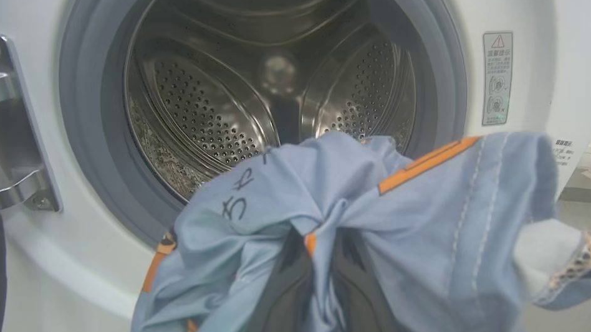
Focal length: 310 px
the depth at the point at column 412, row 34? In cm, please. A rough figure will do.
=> Roughly 23 centimetres
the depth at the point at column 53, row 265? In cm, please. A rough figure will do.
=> Roughly 29 centimetres
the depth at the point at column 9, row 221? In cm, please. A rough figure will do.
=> Roughly 26 centimetres
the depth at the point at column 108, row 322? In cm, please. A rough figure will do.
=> Roughly 32 centimetres
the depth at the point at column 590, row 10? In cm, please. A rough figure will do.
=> Roughly 20 centimetres
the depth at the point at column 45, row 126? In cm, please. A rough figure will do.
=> Roughly 24 centimetres
